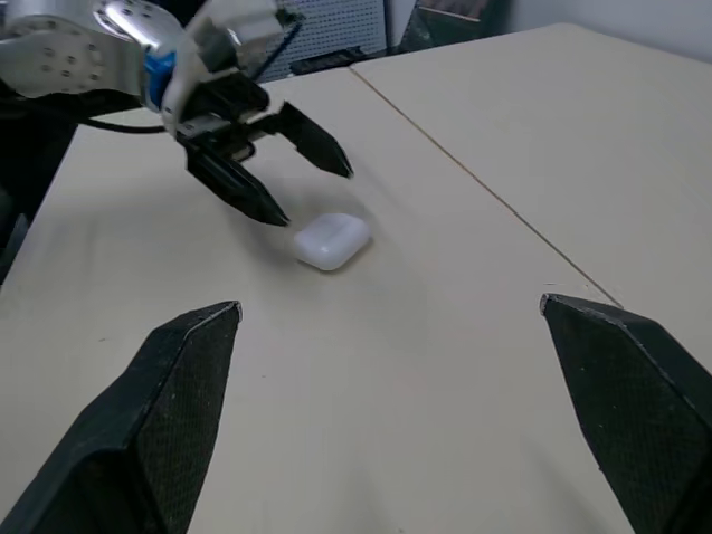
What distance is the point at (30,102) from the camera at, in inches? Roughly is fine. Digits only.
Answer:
12
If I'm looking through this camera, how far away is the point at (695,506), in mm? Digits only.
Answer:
60
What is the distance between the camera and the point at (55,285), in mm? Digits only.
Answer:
336
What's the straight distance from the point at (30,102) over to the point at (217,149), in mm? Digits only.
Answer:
134
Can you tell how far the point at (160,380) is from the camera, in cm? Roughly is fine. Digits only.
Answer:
6
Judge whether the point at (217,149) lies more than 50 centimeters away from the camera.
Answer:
No.
